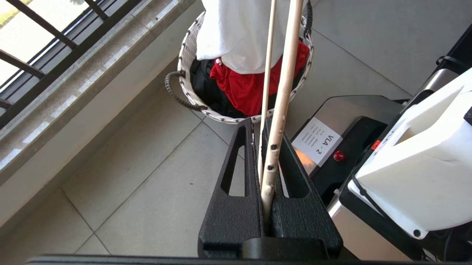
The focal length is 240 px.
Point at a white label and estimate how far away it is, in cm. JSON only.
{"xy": [320, 141], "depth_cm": 67.7}
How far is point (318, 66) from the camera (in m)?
1.014
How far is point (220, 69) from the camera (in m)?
0.660
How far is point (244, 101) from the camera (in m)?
0.670
